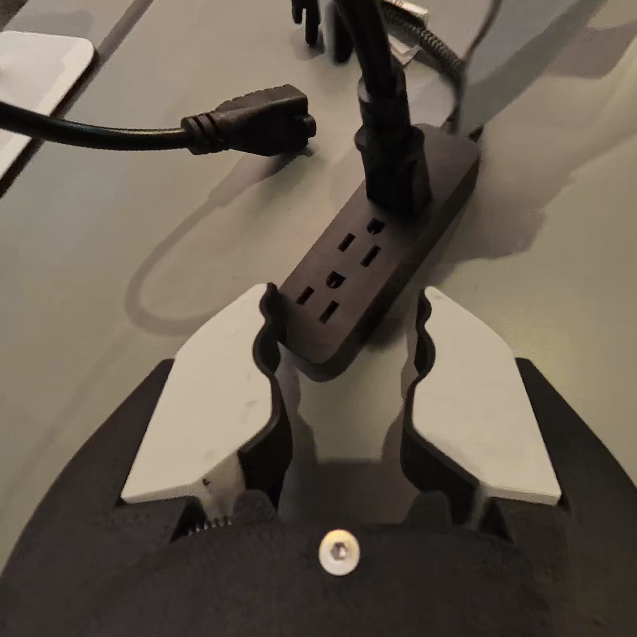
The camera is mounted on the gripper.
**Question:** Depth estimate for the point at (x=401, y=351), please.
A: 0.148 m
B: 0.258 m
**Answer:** A: 0.148 m

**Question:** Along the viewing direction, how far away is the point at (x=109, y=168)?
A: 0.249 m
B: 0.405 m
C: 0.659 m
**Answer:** A: 0.249 m

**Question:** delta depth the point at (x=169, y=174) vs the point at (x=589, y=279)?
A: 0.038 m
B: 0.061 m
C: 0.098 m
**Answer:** C: 0.098 m

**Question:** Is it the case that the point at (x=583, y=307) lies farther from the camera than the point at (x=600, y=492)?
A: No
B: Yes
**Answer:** B: Yes

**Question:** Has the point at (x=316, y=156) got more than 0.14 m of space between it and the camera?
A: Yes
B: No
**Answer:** A: Yes

